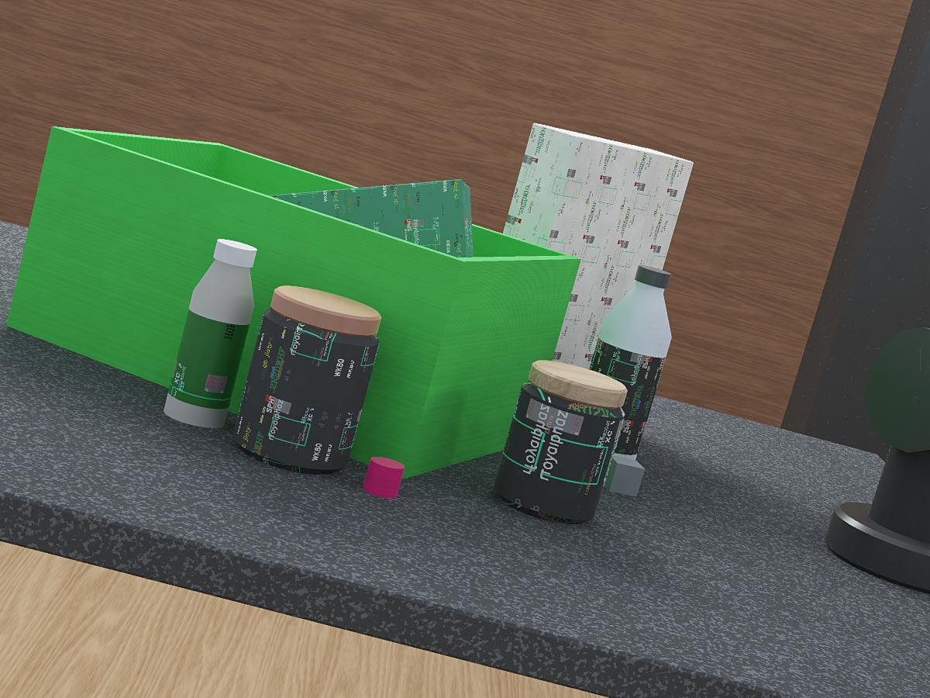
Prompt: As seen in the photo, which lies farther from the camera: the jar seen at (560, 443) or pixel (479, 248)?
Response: Pixel (479, 248)

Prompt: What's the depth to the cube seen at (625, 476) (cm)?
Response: 146 centimetres

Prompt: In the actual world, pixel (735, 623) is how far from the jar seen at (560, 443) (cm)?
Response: 20 centimetres

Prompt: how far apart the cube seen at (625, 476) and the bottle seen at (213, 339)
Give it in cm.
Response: 38 centimetres

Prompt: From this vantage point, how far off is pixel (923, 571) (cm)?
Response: 140 centimetres

